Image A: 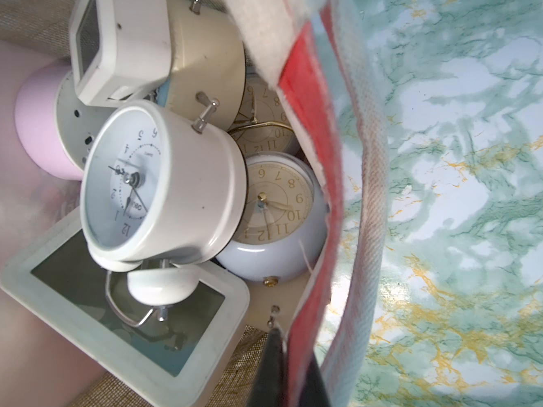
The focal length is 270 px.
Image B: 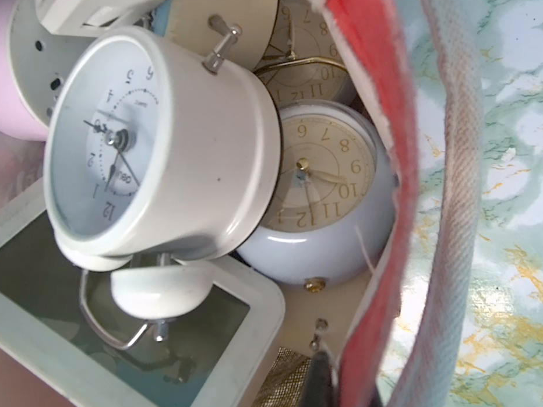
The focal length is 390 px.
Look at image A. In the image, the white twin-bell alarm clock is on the left.
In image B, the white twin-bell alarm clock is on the left.
